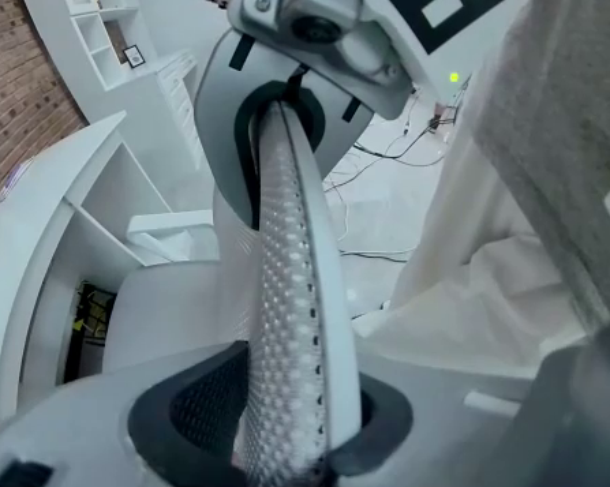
whats closer to the camera pixel (350, 283) or pixel (225, 105) -> pixel (225, 105)
Who's farther from the camera here, pixel (258, 55) or pixel (405, 90)? -> pixel (405, 90)
what's the real distance pixel (145, 119) to pixel (350, 283)
Give it in cm. -> 150.1
does pixel (310, 122) exceed 21 centimeters in distance from the camera
Reply YES or NO. -> NO
I'd like to know the distance between pixel (225, 105) and pixel (405, 90). Give it in cm. -> 10.8
What's the straight distance from pixel (310, 122) over to pixel (258, 55), in cm? -> 4.8
How far off is pixel (242, 197) from whoever took this picture, in cm? -> 12.3
